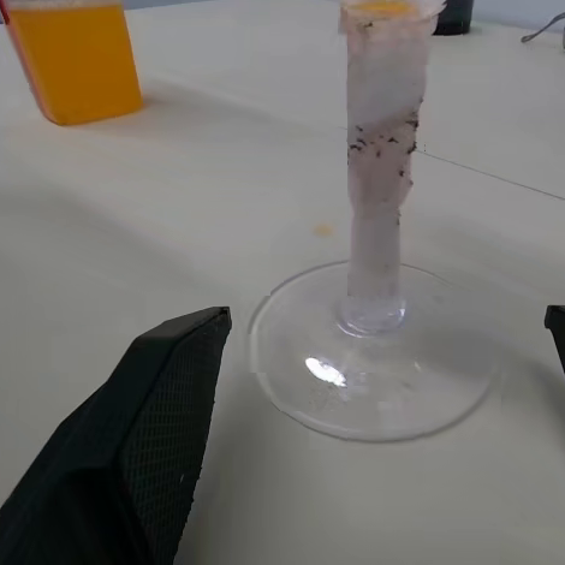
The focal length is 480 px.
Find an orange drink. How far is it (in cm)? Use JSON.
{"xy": [76, 55], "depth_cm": 26.3}
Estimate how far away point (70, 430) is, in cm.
6.0
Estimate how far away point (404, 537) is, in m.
0.088
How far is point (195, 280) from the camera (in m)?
0.152
